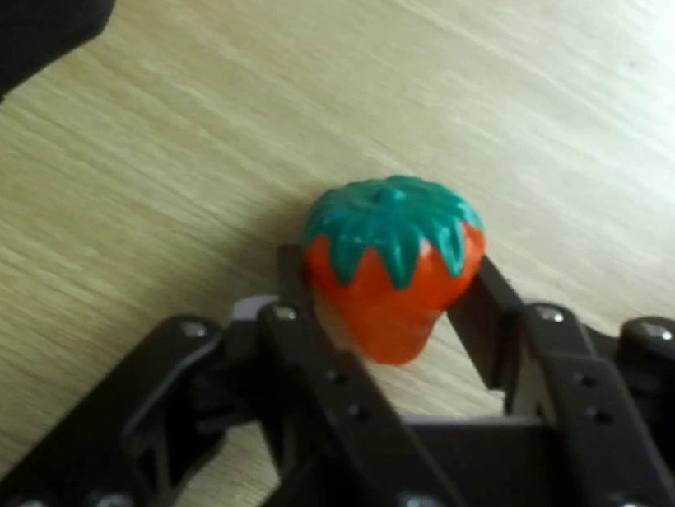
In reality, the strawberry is 1.6 inches wide.
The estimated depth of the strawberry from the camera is 5.4 inches.
